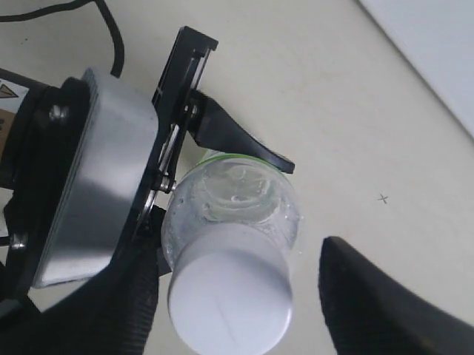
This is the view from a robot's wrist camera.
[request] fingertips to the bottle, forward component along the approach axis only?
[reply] 1.7 cm.
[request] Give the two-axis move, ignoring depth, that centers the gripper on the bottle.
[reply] 0.3 cm left, then 0.7 cm up.
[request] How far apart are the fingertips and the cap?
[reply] 1.2 cm.
